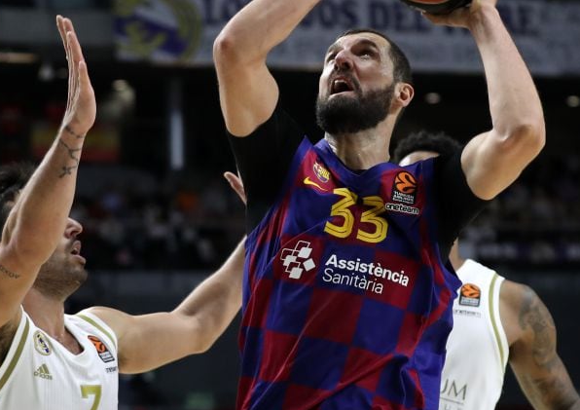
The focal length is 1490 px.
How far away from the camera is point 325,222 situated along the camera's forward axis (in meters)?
4.27

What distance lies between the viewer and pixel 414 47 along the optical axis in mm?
26926

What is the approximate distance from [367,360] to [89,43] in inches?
895

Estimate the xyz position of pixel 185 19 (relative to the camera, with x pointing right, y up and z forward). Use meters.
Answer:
(-1.83, 3.23, 25.91)

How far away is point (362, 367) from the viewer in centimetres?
414

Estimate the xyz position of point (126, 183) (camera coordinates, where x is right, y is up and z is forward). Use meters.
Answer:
(-3.20, 0.42, 28.93)

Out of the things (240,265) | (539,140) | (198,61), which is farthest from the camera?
(198,61)

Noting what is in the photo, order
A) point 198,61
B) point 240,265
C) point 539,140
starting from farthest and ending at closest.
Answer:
point 198,61 → point 240,265 → point 539,140

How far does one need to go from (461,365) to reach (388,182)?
170cm

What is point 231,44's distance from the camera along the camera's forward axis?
406cm

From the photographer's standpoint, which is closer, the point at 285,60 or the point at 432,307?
the point at 432,307

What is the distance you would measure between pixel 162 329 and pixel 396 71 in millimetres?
1299

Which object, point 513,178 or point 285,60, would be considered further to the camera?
point 285,60

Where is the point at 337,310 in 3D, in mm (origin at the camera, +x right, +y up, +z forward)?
(132, -295, 4174)

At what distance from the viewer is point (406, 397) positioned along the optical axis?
4.20 m

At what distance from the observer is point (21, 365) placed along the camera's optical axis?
4480 mm

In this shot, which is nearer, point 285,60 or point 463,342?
point 463,342

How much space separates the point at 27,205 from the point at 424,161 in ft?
3.91

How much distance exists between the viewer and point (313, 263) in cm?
422

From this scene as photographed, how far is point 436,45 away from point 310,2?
75.8ft

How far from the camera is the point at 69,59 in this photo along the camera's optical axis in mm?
4231

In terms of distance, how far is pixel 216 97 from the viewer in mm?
31495

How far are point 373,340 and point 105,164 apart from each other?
2669 cm
